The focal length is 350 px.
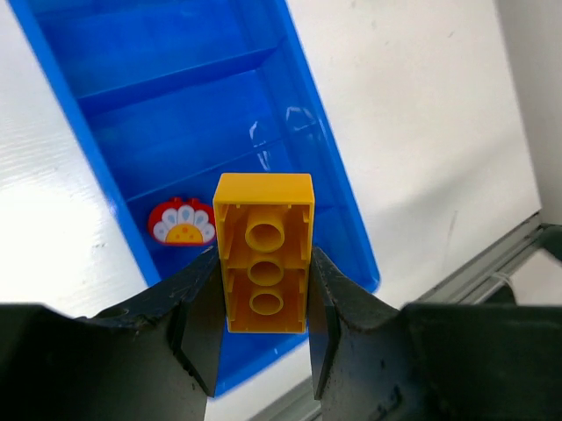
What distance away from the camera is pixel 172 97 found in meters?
0.334

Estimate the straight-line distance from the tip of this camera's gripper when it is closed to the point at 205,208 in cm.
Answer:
17.9

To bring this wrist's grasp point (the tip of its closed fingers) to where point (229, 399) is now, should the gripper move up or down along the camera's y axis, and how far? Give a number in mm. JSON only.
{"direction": "down", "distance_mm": 183}

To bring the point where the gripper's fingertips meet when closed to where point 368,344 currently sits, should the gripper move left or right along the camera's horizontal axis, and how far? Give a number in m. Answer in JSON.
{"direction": "right", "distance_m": 0.017}

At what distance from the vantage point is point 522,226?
0.620 meters

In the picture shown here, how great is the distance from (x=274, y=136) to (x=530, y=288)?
1.772 feet

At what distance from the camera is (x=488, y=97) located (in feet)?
1.805

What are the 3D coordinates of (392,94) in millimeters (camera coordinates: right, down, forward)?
(149, -161, 461)

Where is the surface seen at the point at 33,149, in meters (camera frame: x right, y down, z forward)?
(-0.210, -0.054, 0.289)

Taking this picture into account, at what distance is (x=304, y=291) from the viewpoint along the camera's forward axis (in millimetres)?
126

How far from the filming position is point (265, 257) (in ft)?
0.380

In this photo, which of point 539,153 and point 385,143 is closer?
point 385,143

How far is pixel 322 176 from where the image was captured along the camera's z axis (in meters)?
0.345

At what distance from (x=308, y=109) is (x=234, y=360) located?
0.772ft

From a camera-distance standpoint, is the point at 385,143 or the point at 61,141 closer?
the point at 61,141

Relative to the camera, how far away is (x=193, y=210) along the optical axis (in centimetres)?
31.0

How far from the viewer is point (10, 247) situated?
0.929ft

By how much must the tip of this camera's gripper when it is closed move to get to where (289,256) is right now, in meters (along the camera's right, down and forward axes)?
(0.009, -0.002, -0.029)

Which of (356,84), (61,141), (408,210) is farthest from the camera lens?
(408,210)

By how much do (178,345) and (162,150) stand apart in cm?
28.8

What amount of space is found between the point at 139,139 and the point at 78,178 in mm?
63

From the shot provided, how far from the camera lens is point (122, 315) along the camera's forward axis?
2.76 inches

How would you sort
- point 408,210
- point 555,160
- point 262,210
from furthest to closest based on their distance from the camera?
point 555,160 > point 408,210 > point 262,210

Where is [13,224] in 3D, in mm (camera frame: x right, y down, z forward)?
(-223, 9, 284)

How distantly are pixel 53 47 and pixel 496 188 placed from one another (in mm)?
620

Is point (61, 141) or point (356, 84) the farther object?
point (356, 84)

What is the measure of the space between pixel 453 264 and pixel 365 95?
28.6 cm
